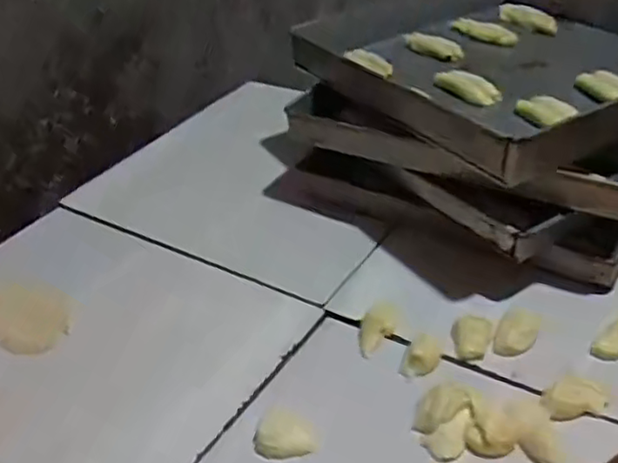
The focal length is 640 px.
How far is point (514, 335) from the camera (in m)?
0.67
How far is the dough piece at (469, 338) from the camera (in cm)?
67.5
